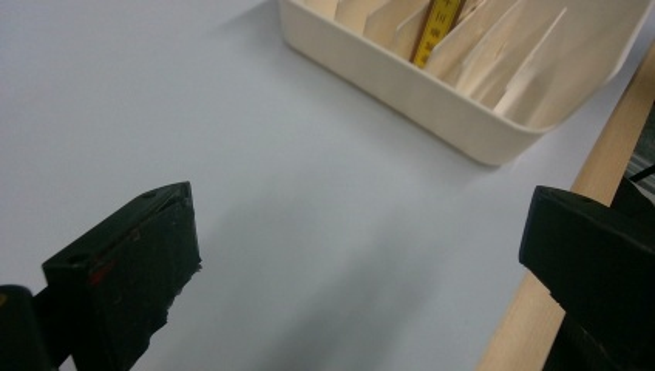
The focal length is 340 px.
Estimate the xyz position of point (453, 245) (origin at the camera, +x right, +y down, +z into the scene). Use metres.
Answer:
(0.080, 0.038, 0.213)

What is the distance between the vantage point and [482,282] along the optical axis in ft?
0.662

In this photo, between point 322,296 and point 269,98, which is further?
point 269,98

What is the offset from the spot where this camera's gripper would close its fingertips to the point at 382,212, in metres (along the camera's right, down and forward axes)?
(0.026, 0.010, 0.106)

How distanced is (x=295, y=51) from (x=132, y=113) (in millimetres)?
141

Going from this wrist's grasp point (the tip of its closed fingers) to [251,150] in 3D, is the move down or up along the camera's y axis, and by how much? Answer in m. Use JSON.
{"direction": "up", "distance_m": 0.032}

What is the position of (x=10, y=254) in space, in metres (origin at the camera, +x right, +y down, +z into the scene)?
(-0.176, 0.038, 0.185)

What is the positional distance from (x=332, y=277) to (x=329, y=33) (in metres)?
0.170

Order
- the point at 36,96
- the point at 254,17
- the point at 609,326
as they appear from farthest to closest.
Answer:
1. the point at 254,17
2. the point at 36,96
3. the point at 609,326

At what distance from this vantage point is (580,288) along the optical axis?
7.4 centimetres

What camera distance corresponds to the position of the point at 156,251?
0.072m

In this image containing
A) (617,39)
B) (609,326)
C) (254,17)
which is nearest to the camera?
(609,326)

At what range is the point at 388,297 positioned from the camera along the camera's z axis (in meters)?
0.192

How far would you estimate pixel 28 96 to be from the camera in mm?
241

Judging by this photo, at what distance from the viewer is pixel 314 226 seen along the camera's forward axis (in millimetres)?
211

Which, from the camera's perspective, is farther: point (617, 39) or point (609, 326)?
point (617, 39)

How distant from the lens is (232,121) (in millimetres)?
247

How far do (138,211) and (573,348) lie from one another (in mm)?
257

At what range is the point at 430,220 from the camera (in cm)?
22.0

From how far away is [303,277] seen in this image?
0.194 m

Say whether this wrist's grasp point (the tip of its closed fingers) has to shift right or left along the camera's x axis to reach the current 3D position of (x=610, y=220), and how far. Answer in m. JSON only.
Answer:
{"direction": "right", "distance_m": 0.050}

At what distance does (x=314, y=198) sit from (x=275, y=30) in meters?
0.177

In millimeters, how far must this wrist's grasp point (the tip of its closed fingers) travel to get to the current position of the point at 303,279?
95

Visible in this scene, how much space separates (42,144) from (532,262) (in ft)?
0.929

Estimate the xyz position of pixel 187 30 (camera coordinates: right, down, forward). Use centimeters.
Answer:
(-12.4, -13.8, 29.6)

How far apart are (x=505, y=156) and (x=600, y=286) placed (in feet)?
0.564

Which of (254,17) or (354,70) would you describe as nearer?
(354,70)
